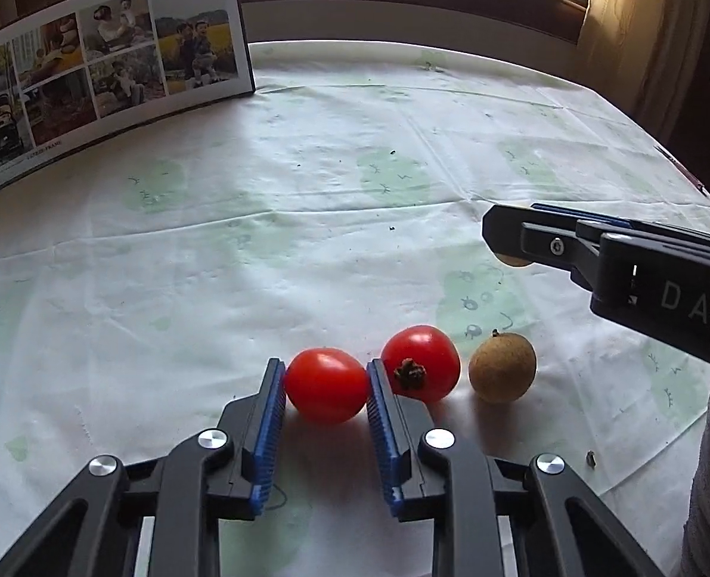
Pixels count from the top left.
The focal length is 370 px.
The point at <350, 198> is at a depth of 20 centimetres.
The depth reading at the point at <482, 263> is 18 centimetres.
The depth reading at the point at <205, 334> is 14 centimetres.
